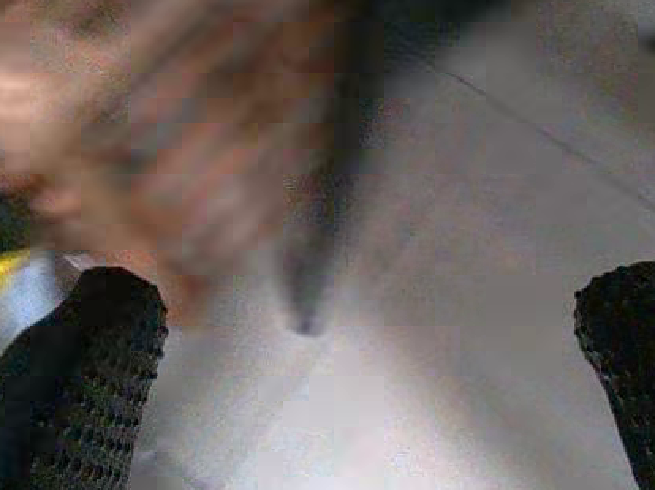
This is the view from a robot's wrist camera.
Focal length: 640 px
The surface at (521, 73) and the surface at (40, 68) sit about 69.7 centimeters from each other.
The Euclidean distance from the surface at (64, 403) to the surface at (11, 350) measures 1.1 centimeters.
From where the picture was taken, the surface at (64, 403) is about 6.8 centimeters away.
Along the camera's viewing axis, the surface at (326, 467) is 62.7 centimeters out.
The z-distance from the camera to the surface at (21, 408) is 6.5 centimeters.
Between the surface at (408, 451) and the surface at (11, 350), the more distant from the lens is the surface at (408, 451).
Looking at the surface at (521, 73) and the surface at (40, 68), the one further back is the surface at (521, 73).
